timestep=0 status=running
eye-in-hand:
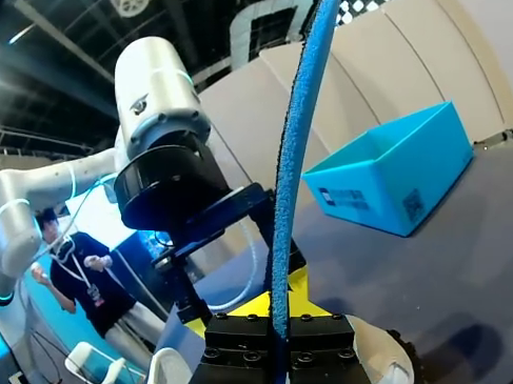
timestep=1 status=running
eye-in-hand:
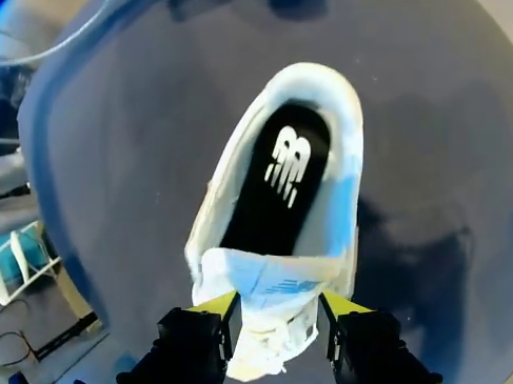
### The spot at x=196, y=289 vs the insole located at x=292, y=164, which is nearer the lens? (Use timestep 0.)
The insole located at x=292, y=164 is closest.

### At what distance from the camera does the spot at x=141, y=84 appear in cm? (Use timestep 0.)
The depth is 19.2cm.

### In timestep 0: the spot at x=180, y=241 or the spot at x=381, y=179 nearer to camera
The closer one is the spot at x=180, y=241.

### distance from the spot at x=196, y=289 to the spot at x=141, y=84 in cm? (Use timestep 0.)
78.5cm

